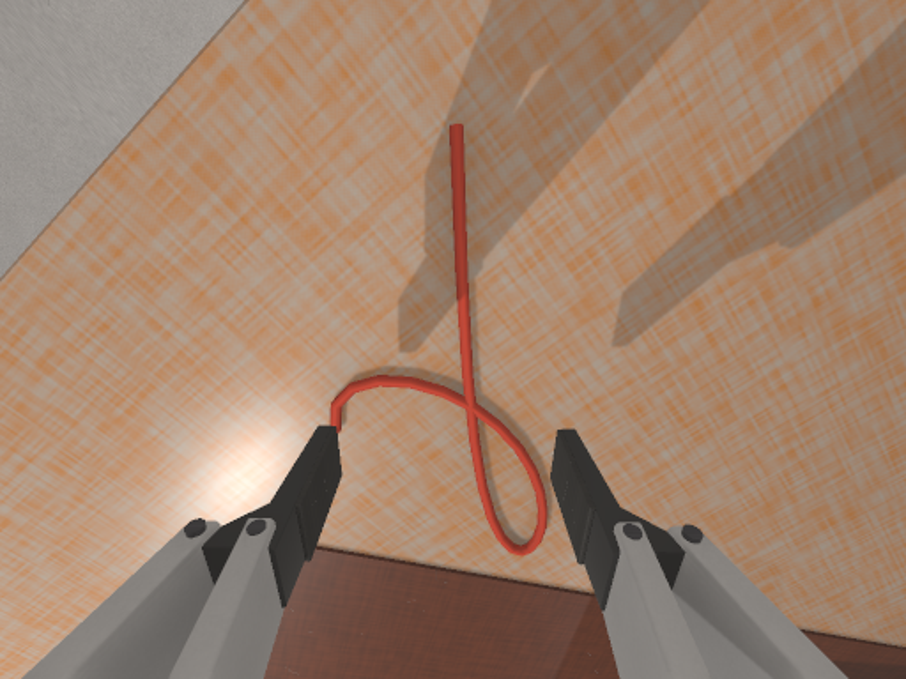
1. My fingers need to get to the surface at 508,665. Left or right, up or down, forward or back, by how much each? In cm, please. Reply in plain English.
Move the gripper 3.9 centimetres to the right, 19.8 centimetres down and 3.2 centimetres forward.
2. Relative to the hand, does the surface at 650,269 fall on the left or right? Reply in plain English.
Right for the surface at 650,269.
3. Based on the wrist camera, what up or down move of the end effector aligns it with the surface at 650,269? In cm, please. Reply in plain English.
5.9 centimetres up relative to the gripper axis.
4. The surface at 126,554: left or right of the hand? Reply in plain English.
left
